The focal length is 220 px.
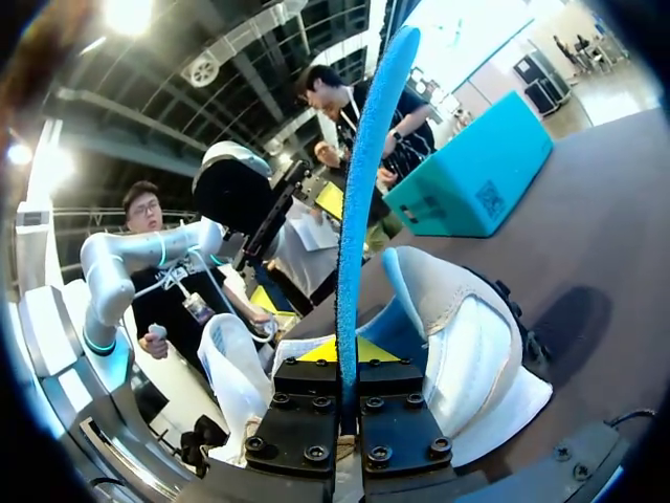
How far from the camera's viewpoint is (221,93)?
329.2 centimetres

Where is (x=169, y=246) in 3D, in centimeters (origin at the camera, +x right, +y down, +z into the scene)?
(-52.4, -3.2, 48.1)

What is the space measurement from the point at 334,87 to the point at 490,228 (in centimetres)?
97.4

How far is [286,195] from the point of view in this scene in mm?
213

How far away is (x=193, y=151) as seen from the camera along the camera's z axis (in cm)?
407.4

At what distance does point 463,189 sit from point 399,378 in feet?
0.882

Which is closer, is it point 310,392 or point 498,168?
point 310,392

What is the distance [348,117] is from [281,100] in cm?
533.8

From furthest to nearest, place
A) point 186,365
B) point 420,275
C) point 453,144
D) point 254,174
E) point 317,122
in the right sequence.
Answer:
point 317,122, point 186,365, point 453,144, point 254,174, point 420,275

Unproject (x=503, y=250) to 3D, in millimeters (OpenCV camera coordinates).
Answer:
(186, -8, 221)

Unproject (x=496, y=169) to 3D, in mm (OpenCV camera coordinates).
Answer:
(220, -132, 257)

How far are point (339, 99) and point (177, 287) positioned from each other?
3.593ft

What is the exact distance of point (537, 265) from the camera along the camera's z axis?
0.154 meters

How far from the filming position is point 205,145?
167.14 inches

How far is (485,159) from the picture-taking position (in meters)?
0.255

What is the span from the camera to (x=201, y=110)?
3324mm

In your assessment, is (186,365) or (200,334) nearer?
(200,334)

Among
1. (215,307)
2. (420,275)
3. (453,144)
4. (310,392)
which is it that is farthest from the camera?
(215,307)

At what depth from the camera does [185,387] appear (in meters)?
1.836

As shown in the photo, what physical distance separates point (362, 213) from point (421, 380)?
0.065m

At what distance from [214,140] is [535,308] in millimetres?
6358

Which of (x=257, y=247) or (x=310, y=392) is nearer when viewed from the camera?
(x=310, y=392)

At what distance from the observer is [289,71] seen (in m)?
3.813
